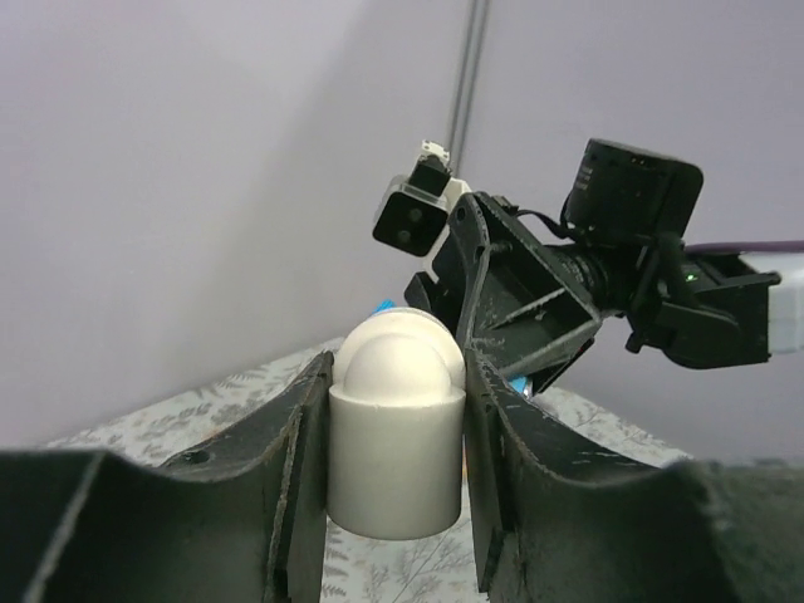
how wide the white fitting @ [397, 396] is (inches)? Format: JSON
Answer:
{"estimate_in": 1.2}
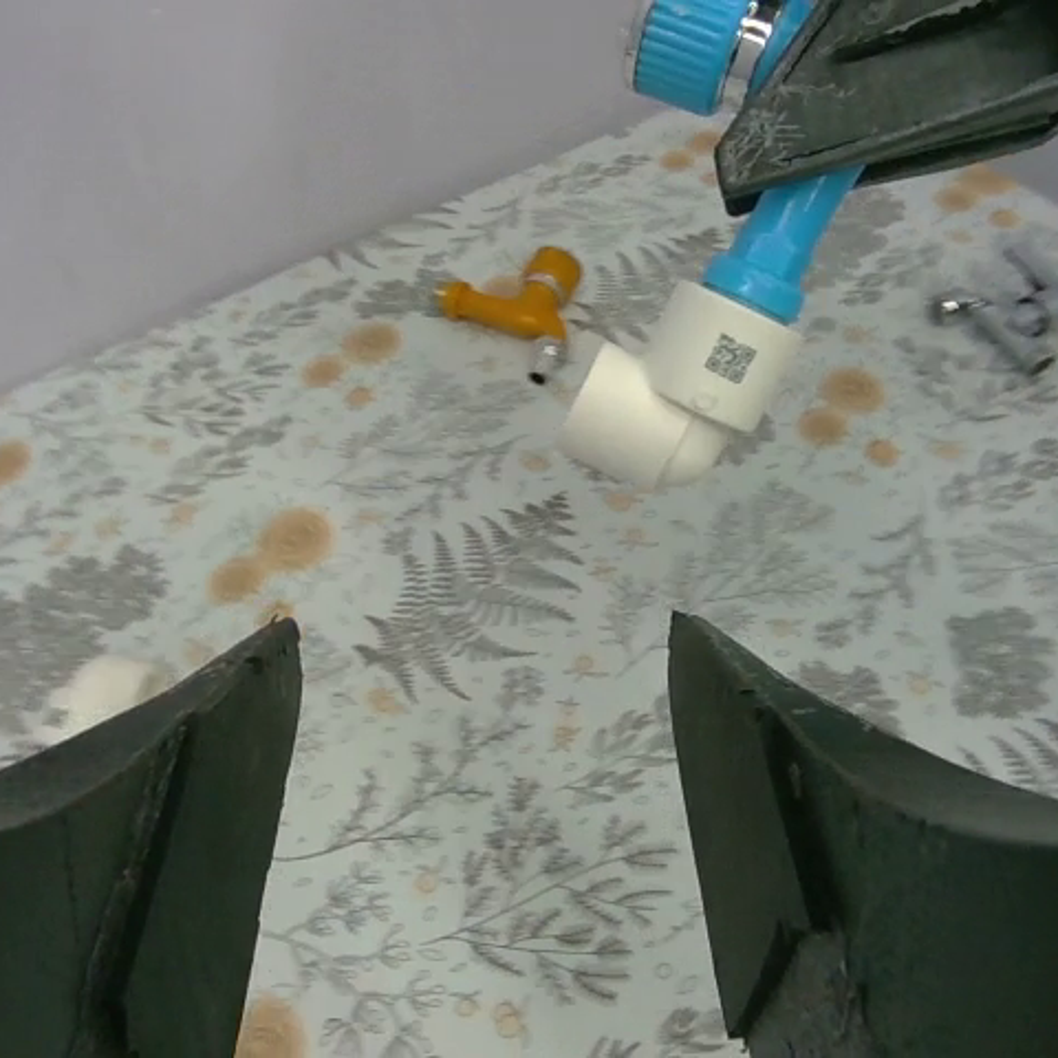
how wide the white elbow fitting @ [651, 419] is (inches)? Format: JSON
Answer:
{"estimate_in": 1.8}
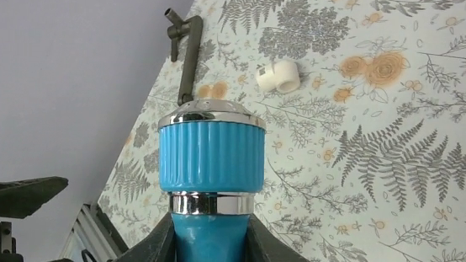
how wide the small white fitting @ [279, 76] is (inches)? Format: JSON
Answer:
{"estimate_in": 2.3}
